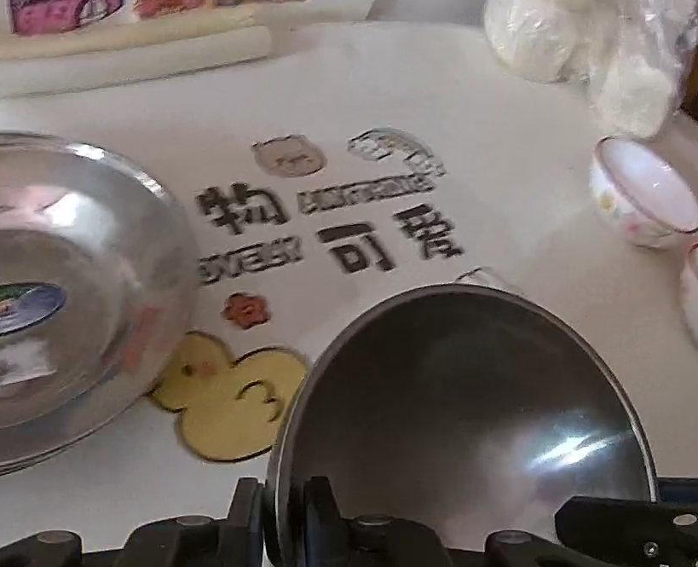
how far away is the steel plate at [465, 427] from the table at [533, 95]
38.1 cm
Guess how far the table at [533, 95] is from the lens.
49.1 cm
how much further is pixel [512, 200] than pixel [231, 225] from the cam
8.6 cm
